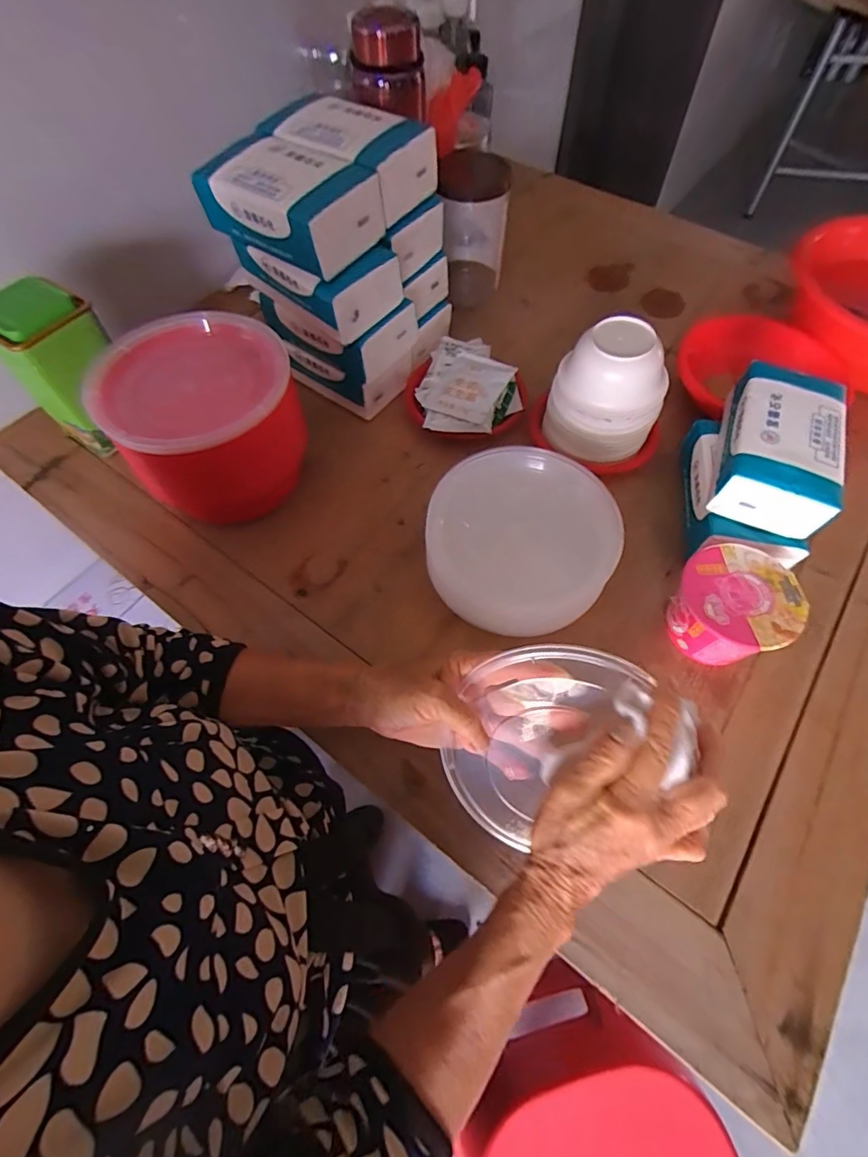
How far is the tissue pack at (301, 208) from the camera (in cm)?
48.0
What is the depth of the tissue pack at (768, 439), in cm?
47.4
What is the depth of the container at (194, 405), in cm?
50.4
